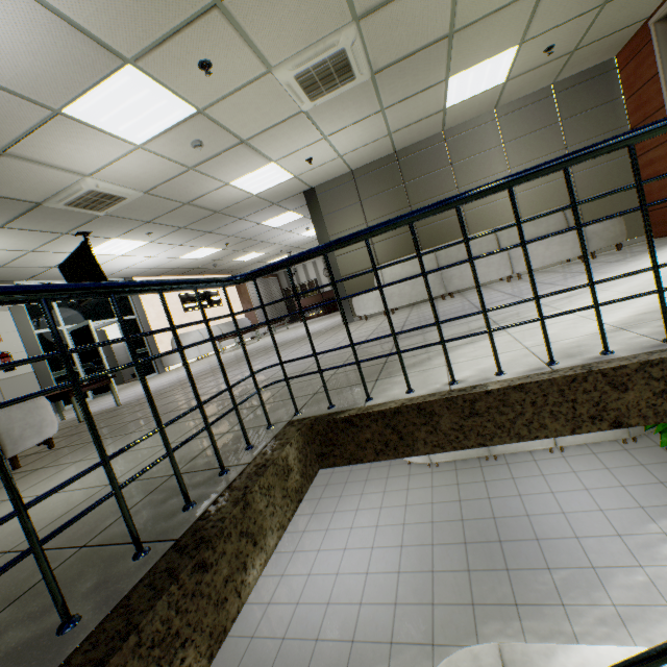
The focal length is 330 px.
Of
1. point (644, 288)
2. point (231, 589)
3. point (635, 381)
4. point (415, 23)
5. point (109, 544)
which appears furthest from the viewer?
point (415, 23)

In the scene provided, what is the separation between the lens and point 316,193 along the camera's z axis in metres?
7.78

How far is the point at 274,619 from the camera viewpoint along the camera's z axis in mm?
4832

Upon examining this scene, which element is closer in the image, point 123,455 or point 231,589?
point 231,589

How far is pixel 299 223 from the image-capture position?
34.9 feet

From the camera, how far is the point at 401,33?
12.4ft

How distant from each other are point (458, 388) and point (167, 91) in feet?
13.7

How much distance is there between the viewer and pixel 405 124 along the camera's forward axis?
6035 mm

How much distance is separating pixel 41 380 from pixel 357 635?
8.54 m

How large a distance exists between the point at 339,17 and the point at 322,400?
3716 mm

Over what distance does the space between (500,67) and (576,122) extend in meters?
2.30

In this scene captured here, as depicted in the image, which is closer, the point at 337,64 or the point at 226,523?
the point at 226,523

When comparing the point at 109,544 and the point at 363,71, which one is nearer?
the point at 109,544

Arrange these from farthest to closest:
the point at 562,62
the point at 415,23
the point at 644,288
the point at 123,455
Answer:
the point at 562,62 > the point at 415,23 > the point at 644,288 > the point at 123,455

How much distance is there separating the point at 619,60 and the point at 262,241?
952 centimetres

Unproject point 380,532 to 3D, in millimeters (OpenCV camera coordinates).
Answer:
(840, 3518, 5910)

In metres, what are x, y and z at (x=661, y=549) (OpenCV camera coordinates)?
(4.09, 2.70, 4.16)

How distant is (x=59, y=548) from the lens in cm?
139

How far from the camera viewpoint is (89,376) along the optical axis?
1.15 meters

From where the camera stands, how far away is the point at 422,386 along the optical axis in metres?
2.02

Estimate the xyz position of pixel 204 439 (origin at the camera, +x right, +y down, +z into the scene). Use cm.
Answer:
(-89, 73, 229)

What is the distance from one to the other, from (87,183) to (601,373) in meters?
6.17

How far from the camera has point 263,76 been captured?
12.4 feet
